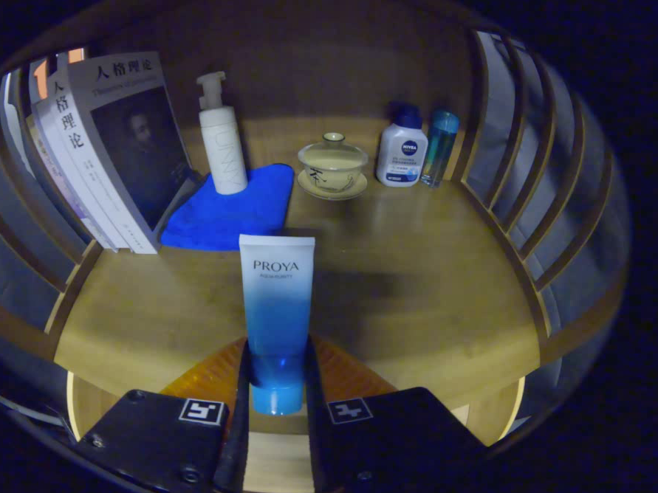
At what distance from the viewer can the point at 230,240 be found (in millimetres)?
218

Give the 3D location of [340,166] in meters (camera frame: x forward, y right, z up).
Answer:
(0.261, 0.016, 0.105)

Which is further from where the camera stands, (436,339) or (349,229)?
(349,229)

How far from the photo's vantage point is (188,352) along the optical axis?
0.139m

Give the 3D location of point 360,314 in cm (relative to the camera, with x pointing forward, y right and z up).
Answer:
(17.7, 2.6, -6.0)

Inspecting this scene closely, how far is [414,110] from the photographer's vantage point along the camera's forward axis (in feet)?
0.793

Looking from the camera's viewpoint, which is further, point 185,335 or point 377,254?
point 377,254

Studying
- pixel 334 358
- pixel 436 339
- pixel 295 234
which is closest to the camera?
pixel 334 358

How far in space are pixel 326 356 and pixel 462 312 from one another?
0.452ft

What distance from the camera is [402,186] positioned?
1.019 feet

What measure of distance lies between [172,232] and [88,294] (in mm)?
138

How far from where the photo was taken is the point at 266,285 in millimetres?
110

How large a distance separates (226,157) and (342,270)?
0.200 meters

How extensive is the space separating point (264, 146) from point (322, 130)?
0.279 ft

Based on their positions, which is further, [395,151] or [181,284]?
[395,151]

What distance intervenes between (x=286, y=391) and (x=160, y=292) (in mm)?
152

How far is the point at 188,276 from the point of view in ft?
0.621

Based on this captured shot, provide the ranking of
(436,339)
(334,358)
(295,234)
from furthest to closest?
(295,234)
(436,339)
(334,358)

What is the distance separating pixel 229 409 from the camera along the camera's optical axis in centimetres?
5.9

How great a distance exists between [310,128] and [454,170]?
243mm

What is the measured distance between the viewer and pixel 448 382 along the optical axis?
13.4 cm

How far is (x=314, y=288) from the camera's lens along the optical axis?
192mm

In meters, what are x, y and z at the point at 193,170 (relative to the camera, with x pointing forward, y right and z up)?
(0.300, -0.200, 0.134)
